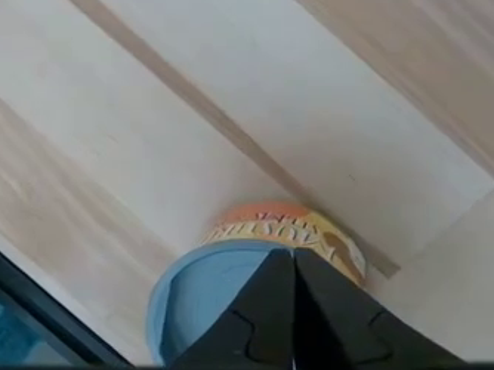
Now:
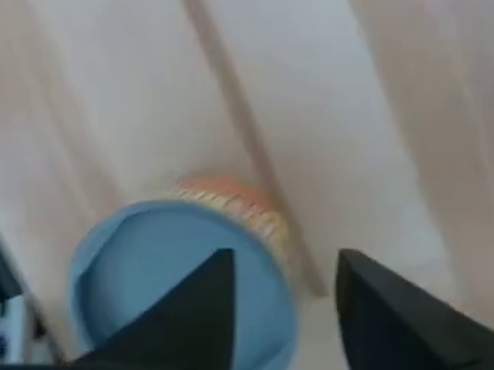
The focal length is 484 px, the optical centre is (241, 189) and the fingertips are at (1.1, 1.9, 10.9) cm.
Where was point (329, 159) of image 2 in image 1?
[338, 144]
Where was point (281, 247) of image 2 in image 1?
[325, 242]
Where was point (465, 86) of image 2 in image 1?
[435, 14]
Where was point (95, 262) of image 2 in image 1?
[169, 315]
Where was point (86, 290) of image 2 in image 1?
[168, 338]
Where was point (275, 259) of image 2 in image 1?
[321, 255]
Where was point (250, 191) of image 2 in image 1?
[281, 205]
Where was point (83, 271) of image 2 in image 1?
[163, 325]
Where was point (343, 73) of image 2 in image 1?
[314, 60]
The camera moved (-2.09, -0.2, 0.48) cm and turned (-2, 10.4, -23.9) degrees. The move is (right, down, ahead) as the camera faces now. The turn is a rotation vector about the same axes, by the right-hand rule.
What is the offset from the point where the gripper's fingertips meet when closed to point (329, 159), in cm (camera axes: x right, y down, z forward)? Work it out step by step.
In image 1: (338, 144)
Lens distortion: small
Corrected for the turn = (338, 144) rotated by (2, -10.4, 23.9) degrees = (265, 153)
Shift in x = 265 − 329 = -64 px
Pixels from centre = 265 − 241 = 24 px
Depth = (focal length × move right − pixels from centre × move ahead) / shift = (484 × (-2.09) − 24 × 0.48) / (-64) = (-1011.56 − 11.52) / (-64) = -1023.08 / (-64) = 16.0 cm
Right of the camera = (x − centre x) × depth / focal length = (329 − 241) × 16.0 / 484 = 2.9 cm
Down from the camera = (y − centre y) × depth / focal length = (159 − 189) × 16.0 / 484 = -1.0 cm
Offset = (right, down, depth) − fingertips = (2.9, -1.0, 16.0) − (1.1, 1.9, 10.9) = (1.8, -2.9, 5.1) cm
Between the fingers? no
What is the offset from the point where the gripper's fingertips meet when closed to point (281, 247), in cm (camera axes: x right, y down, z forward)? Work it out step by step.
In image 1: (325, 242)
Lens distortion: small
Corrected for the turn = (325, 242) rotated by (2, -10.4, 23.9) degrees = (214, 236)
Shift in x = 214 − 281 = -67 px
Pixels from centre = 214 − 241 = -27 px
Depth = (focal length × move right − pixels from centre × move ahead) / shift = (484 × (-2.09) − (-27) × 0.48) / (-67) = (-1011.56 − (-12.96)) / (-67) = -998.6 / (-67) = 14.9 cm
Right of the camera = (x − centre x) × depth / focal length = (281 − 241) × 14.9 / 484 = 1.2 cm
Down from the camera = (y − centre y) × depth / focal length = (247 − 189) × 14.9 / 484 = 1.8 cm
Offset = (right, down, depth) − fingertips = (1.2, 1.8, 14.9) − (1.1, 1.9, 10.9) = (0.1, -0.1, 4.0) cm
Between the fingers? no
